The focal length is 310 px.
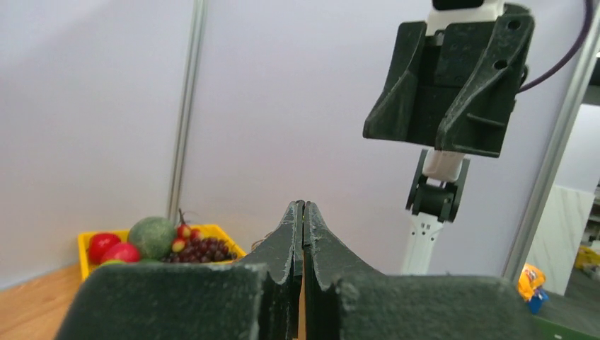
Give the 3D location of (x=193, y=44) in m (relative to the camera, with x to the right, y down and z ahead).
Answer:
(-0.353, -0.405, 0.958)

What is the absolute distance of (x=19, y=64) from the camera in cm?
57.6

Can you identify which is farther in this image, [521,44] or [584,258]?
[584,258]

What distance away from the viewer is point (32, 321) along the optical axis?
0.56m

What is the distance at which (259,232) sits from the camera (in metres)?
0.97

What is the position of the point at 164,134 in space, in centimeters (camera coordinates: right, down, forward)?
(-44.4, -12.2, 95.9)

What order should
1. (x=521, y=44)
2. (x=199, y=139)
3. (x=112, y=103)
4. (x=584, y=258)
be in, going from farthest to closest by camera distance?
(x=584, y=258), (x=199, y=139), (x=112, y=103), (x=521, y=44)

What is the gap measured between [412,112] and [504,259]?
697mm

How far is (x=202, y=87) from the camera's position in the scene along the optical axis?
98.8 cm

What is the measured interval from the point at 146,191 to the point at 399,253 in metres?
0.78

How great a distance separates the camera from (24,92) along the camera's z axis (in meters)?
0.59

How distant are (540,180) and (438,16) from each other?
0.65 metres

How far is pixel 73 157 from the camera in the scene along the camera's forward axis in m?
0.71

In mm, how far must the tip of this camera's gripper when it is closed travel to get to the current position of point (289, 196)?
788

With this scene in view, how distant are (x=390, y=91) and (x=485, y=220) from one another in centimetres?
69.3

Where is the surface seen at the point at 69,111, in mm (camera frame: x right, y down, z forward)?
(-528, -137, 678)

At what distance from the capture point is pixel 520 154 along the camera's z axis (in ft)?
2.39

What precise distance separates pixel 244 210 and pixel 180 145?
30.7 centimetres

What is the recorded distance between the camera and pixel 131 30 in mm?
770

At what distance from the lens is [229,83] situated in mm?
957

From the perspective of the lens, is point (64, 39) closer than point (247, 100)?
Yes

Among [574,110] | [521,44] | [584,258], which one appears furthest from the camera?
[584,258]

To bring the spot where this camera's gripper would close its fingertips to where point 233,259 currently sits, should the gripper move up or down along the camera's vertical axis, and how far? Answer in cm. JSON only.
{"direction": "down", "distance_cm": 21.9}

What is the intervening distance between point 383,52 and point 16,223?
3.044 ft

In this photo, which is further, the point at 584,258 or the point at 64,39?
the point at 584,258

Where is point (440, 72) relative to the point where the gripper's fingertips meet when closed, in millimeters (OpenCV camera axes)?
(113, -100, 102)

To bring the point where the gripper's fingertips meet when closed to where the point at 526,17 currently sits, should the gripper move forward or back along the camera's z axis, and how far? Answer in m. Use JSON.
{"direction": "forward", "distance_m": 0.057}
